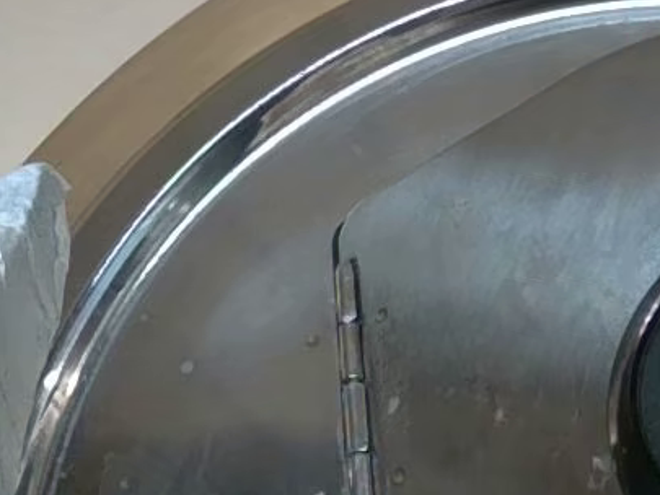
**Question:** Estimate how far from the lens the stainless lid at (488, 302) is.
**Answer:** 18.5 cm

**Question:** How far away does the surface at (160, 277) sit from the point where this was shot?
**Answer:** 20.7 cm

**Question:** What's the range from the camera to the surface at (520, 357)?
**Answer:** 17.8 cm

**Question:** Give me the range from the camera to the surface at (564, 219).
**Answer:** 18.9 cm

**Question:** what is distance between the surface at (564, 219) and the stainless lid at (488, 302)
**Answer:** 2.1 cm

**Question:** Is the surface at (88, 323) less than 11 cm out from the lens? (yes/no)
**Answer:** no

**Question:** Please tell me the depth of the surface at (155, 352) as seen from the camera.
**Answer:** 20.0 cm

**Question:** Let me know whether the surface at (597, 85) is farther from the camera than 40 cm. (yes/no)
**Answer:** no

